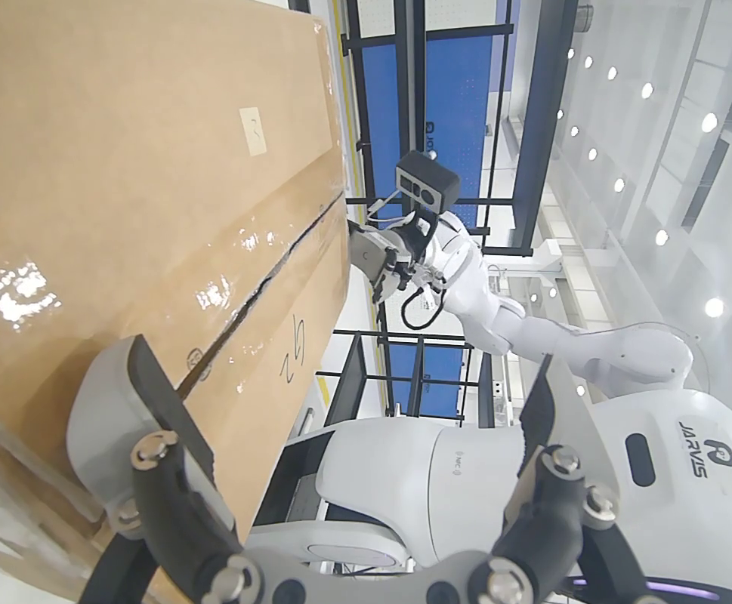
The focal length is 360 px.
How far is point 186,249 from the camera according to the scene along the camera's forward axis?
13.6 centimetres

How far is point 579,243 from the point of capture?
5.322 metres

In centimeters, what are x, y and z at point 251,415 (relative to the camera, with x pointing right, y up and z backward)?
(-6.1, -6.0, -18.7)

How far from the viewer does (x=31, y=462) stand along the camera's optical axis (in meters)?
0.077

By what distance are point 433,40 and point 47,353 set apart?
310.9cm

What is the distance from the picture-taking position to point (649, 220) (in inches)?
179.01

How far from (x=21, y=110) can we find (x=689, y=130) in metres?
5.749

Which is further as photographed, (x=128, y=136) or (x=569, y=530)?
(x=128, y=136)

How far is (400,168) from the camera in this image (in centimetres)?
38.9

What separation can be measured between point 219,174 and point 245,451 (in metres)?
0.133

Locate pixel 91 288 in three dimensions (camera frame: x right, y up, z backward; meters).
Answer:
(-0.074, 0.004, -0.096)

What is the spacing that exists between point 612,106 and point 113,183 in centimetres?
652.2

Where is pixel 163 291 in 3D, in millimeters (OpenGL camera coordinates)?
(-69, 4, -124)

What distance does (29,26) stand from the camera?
0.080 m

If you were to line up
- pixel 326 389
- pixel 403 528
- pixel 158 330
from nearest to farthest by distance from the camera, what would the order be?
pixel 158 330, pixel 403 528, pixel 326 389

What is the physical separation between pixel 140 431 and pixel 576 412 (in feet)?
0.351

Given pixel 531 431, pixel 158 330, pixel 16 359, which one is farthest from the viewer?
pixel 158 330

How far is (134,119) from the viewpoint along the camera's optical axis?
113mm

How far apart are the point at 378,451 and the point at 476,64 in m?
2.869

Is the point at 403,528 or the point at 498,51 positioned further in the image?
the point at 498,51

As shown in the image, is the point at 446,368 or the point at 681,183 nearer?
the point at 446,368

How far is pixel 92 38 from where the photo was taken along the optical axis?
0.097 meters

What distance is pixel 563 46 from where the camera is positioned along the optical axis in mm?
785
